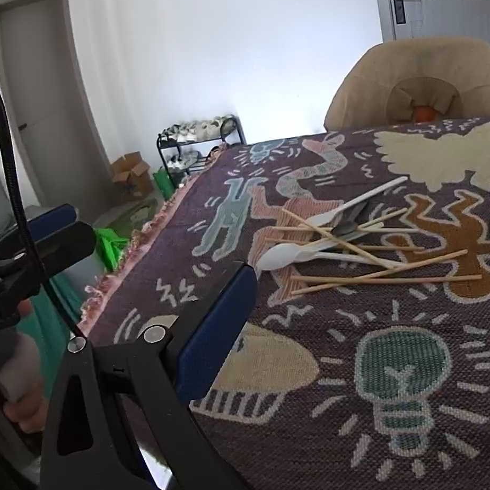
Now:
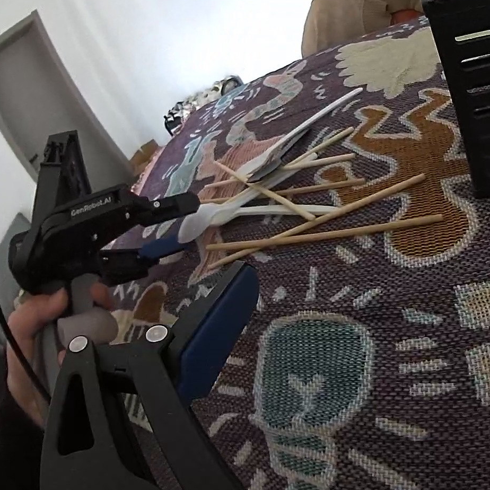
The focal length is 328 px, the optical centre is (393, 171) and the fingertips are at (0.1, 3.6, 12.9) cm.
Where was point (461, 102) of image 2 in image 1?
out of view
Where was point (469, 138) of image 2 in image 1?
out of view
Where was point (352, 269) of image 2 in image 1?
[424, 303]
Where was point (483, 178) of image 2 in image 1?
out of view
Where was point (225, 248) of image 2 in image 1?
[307, 280]
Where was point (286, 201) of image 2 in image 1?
[368, 254]
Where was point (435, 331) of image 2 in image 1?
[483, 337]
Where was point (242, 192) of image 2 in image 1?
[320, 240]
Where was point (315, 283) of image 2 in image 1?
[397, 310]
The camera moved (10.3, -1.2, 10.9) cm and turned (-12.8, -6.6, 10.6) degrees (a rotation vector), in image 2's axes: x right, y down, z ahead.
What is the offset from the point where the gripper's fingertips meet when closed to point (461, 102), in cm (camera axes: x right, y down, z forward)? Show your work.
Match in image 1: out of view, so can't triangulate
Depth by eye ~ 15.4 cm
Right of the camera = (x - centre x) * depth / focal length = (461 - 393) * 15.4 / 328 = 3.2 cm
Down from the camera = (y - centre y) * depth / focal length = (102 - 171) * 15.4 / 328 = -3.2 cm
From the fingertips = (right, down, depth) - fingertips = (3.2, -3.2, 15.4) - (0.1, 3.6, 12.9) = (3.1, -6.8, 2.5) cm
Between the fingers? no
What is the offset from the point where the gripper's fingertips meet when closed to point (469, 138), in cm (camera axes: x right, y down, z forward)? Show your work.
Match in image 1: out of view, so can't triangulate
Depth by eye ~ 16.8 cm
Right of the camera = (x - centre x) * depth / focal length = (469 - 393) * 16.8 / 328 = 3.9 cm
Down from the camera = (y - centre y) * depth / focal length = (138 - 171) * 16.8 / 328 = -1.7 cm
From the fingertips = (right, down, depth) - fingertips = (3.9, -1.7, 16.8) - (0.1, 3.6, 12.9) = (3.8, -5.3, 3.9) cm
Between the fingers? no
